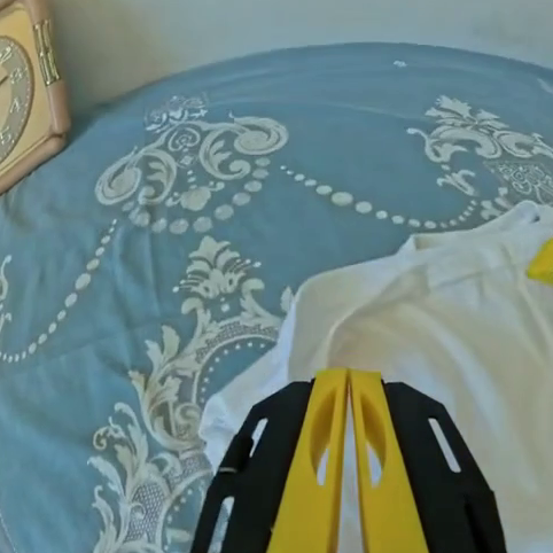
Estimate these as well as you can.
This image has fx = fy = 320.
**Does the spot at x=185, y=251 or the spot at x=191, y=436 sit farther from the camera? Answer in JSON.**
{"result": "spot at x=185, y=251"}

**farther from camera: the spot at x=74, y=351 than the spot at x=209, y=145? Answer in JSON.**
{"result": false}

**Estimate the distance between the camera and the spot at x=188, y=200. [centimetres] Roughly is fine. Answer in JSON.**
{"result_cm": 37}

